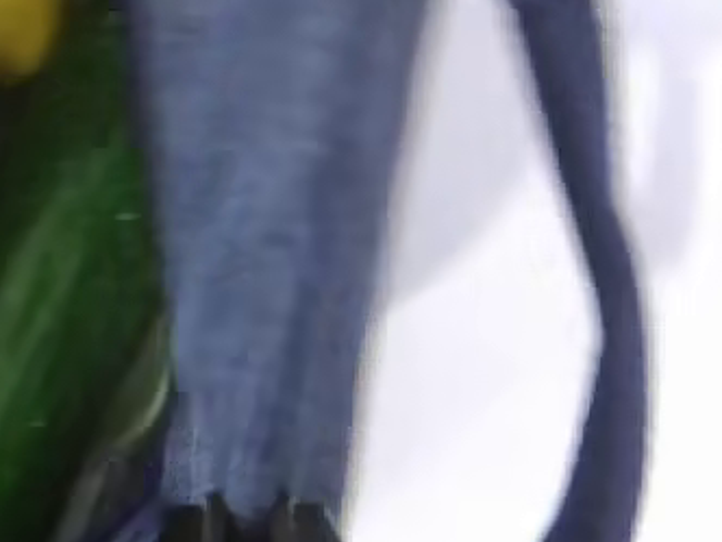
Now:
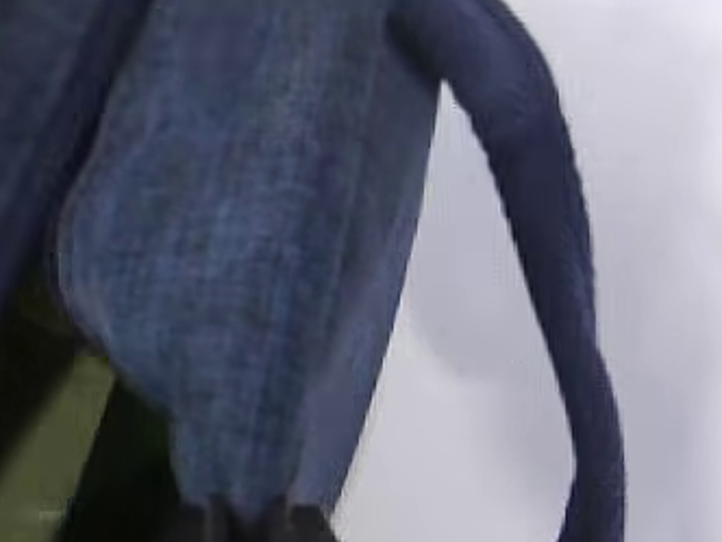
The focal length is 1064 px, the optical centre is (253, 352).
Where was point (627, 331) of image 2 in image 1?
out of view
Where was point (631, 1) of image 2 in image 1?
out of view
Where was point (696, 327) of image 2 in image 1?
out of view
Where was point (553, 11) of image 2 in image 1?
out of view
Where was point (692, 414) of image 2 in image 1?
out of view
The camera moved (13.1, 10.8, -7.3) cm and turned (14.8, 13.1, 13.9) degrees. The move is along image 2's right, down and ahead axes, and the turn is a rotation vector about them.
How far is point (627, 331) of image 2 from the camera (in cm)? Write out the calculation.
Same point in image 1: out of view, so can't triangulate
Estimated depth ≈ 33.8 cm
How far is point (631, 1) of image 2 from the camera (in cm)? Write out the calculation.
Same point in image 1: out of view, so can't triangulate
Estimated depth ≈ 37.3 cm
